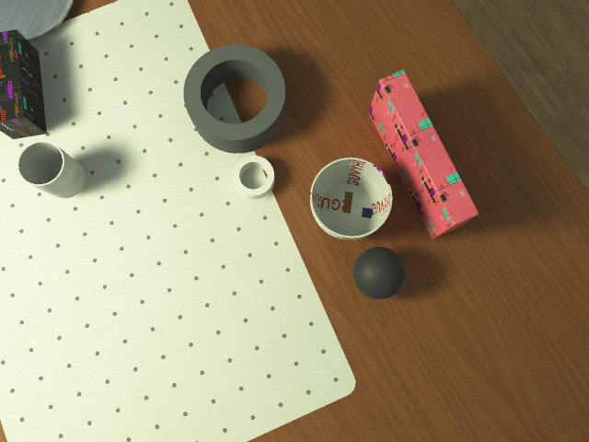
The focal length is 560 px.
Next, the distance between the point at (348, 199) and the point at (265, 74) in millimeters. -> 169 mm.
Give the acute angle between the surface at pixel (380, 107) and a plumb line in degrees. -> 0 deg.
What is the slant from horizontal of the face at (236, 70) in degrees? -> 90 deg.
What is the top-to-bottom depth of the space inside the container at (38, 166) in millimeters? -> 64 mm.
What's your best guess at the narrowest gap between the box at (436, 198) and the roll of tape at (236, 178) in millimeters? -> 133 mm.
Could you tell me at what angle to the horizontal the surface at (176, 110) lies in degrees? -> 0 deg.
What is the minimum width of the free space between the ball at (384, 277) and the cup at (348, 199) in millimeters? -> 14 mm.
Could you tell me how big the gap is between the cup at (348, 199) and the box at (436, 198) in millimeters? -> 34 mm.
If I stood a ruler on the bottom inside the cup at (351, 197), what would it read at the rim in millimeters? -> 61 mm.
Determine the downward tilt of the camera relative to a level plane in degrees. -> 79 deg.
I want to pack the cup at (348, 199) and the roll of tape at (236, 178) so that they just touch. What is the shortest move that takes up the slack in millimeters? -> 51 mm.
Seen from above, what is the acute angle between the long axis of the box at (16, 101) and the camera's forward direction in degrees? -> 9 deg.
